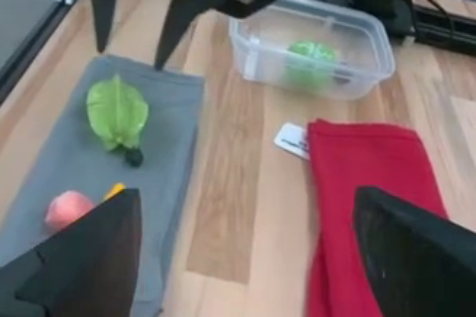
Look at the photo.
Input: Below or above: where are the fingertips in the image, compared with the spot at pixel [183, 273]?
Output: Above.
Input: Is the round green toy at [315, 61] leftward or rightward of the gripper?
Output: Right.
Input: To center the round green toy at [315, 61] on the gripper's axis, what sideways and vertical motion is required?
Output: Right by 9.7 centimetres, down by 5.1 centimetres.
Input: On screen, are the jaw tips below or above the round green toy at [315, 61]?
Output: Below.
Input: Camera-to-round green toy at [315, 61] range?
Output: About 46.2 centimetres.
